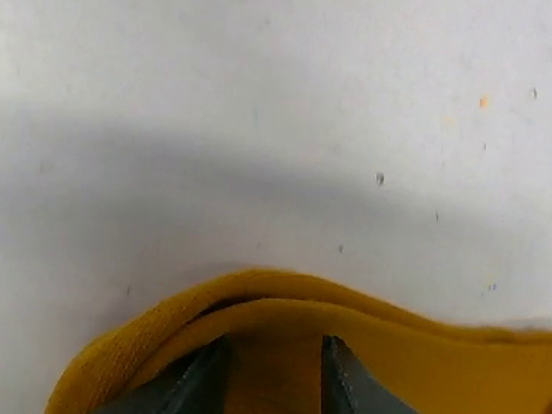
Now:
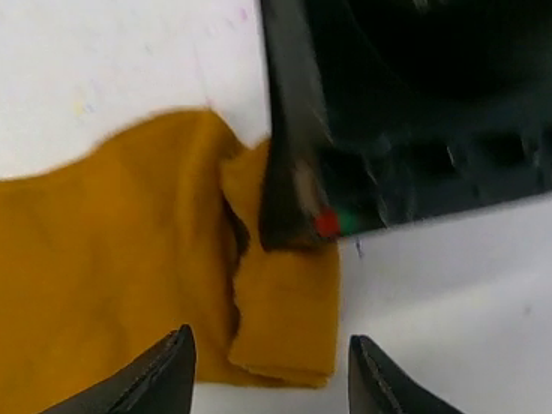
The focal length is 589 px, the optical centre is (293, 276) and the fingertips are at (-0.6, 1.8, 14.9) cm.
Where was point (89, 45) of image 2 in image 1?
[525, 219]
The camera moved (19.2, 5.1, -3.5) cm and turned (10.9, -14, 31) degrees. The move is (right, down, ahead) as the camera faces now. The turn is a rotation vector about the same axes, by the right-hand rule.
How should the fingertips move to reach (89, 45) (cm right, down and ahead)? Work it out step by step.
Same point in image 1: (525, 219)
Lens distortion: small
With the camera's turn undone = (525, 219) rotated by (-10.9, 14, -31) degrees = (656, 162)
Parallax in x = 656 - 89 = 567 px
Pixels from centre = 656 - 293 = 363 px
Depth = (focal length × move right - pixels from centre × move ahead) / parallax = (589 × 19.2 - 363 × (-3.5)) / 567 = (11308.8 - (-1270.5)) / 567 = 12579.3 / 567 = 22.2 cm
Right of the camera = (x - centre x) × depth / focal length = (89 - 293) × 22.2 / 589 = -7.7 cm
Down from the camera = (y - centre y) × depth / focal length = (45 - 276) × 22.2 / 589 = -8.7 cm
Offset = (right, down, depth) - fingertips = (-7.7, -8.7, 22.2) - (-0.6, 1.8, 14.9) = (-7.1, -10.5, 7.3) cm
Between the fingers? no
